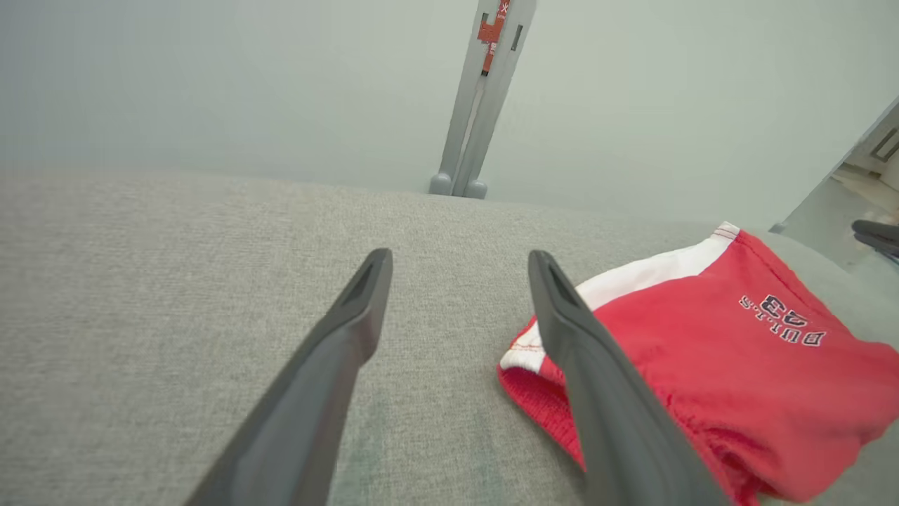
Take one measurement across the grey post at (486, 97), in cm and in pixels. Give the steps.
True size ≈ 8.0 cm
Endpoints: (457, 90), (504, 102)
Size in pixels = √((504 − 457)² + (102 − 90)²) = 49 px
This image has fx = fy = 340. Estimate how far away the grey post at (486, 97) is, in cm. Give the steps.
Distance = focal length × true size / size in pixels = 340 × 8.0 / 49 = 55.5 cm
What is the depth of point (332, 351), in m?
0.070
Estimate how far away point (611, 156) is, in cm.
67.4
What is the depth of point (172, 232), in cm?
21.2
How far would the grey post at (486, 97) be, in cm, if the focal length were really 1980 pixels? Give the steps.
Distance = focal length × true size / size in pixels = 1980 × 8.0 / 49 = 323.3 cm
